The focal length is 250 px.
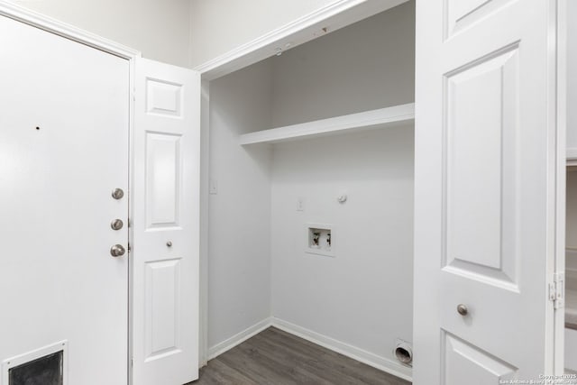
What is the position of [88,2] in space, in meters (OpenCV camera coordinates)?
(-1.10, -1.05, 1.40)

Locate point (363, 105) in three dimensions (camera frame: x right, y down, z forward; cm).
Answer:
(63, -72, 211)

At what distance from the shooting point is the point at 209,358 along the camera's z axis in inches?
79.3

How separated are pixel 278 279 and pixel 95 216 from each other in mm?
1717

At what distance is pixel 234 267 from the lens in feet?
7.51

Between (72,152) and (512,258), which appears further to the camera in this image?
(72,152)

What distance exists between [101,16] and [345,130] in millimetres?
1621

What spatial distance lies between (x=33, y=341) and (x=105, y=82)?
137cm

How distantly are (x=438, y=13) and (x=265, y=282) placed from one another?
2433mm

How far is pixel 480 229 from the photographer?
744 mm

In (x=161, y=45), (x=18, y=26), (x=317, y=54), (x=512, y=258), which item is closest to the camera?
(x=512, y=258)

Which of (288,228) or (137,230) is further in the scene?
(288,228)

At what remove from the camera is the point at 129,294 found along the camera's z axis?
5.05ft

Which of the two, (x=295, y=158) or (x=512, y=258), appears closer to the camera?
(x=512, y=258)

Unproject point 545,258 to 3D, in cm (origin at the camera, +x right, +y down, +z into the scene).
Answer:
(61, 16, 60)

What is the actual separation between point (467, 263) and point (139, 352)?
178 cm

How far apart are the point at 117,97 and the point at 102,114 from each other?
134mm

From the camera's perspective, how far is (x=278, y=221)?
2.61 metres

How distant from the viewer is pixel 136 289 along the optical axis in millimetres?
1510

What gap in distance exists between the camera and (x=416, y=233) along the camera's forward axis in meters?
0.94

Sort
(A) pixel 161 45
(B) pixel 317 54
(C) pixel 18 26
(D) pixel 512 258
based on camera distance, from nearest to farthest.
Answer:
(D) pixel 512 258 < (C) pixel 18 26 < (A) pixel 161 45 < (B) pixel 317 54

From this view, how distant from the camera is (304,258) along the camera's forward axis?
7.92 ft

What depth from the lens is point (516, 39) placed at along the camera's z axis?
66 centimetres
